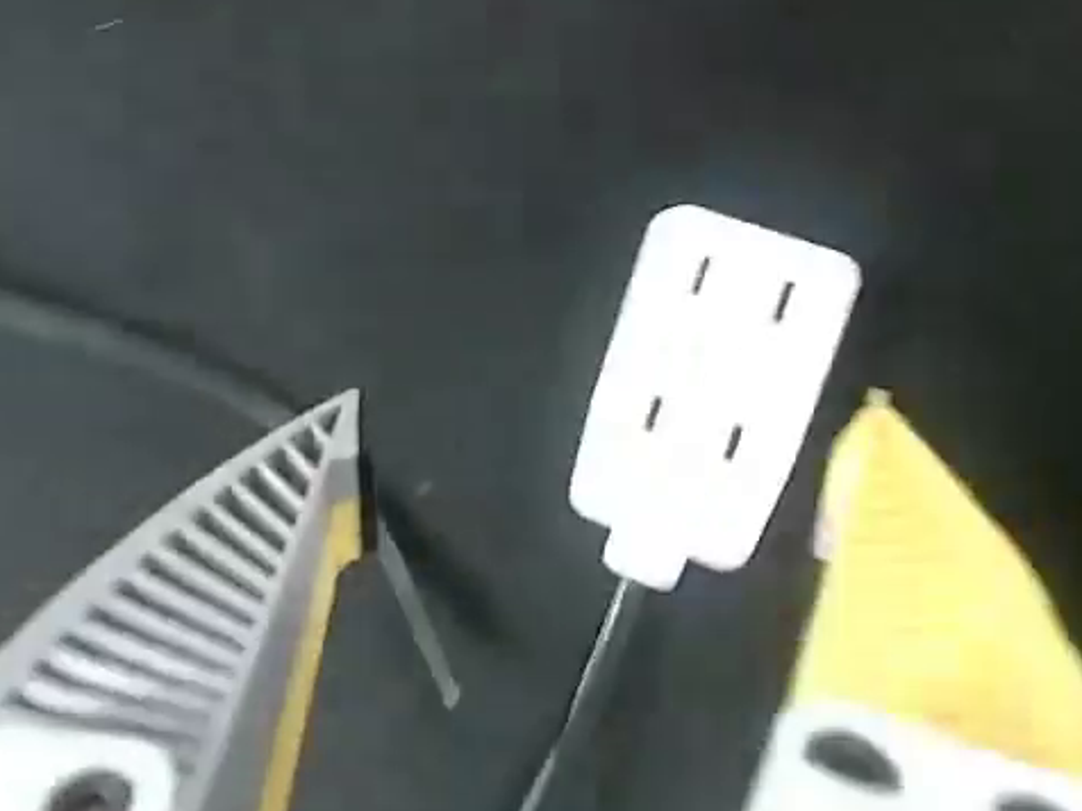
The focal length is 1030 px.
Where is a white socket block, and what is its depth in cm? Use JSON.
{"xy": [717, 391], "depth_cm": 16.5}
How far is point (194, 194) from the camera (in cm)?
19.3
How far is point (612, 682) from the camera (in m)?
0.17
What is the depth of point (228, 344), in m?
0.19
